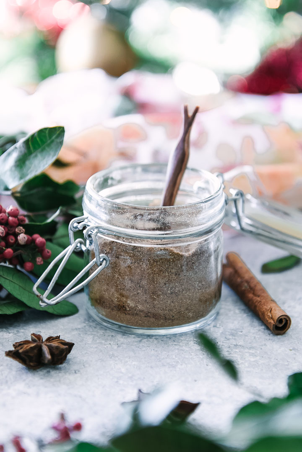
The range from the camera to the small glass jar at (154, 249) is 34.5 centimeters.
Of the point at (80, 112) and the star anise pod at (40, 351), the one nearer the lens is the star anise pod at (40, 351).
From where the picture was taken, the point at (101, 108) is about 56.7 centimeters away.
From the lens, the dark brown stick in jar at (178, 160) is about 38.1 centimeters away.
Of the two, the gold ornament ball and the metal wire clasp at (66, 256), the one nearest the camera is the metal wire clasp.
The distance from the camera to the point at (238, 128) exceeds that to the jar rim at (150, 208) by 15.6 centimeters.
